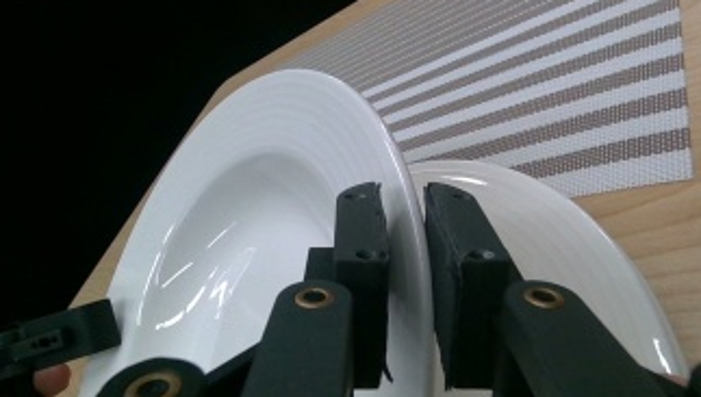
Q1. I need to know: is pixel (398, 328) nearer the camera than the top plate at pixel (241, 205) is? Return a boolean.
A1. True

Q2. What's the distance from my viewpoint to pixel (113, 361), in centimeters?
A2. 21.9

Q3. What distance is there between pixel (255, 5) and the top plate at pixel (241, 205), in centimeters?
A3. 143.9

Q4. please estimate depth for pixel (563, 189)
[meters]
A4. 0.203

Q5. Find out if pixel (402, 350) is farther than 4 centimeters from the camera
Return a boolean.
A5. True

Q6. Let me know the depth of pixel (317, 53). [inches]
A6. 21.4

